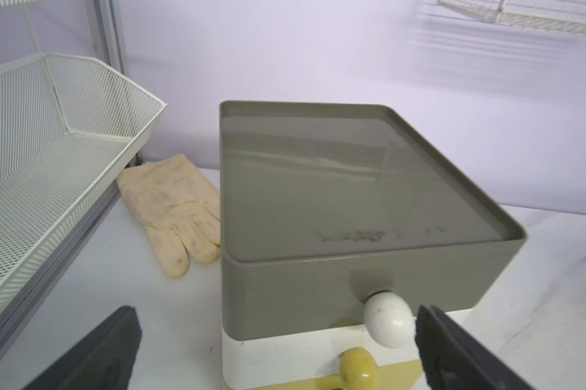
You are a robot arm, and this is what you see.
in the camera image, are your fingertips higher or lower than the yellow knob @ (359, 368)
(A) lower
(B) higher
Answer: B
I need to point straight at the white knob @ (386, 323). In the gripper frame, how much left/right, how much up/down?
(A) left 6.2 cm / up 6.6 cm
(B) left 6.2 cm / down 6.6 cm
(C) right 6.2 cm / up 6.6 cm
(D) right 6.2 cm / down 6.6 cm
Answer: D
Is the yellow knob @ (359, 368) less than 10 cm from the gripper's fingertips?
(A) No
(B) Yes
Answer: A
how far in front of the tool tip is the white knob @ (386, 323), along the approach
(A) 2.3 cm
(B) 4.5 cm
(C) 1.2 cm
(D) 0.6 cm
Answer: B
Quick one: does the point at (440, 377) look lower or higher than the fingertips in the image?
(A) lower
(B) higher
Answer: A
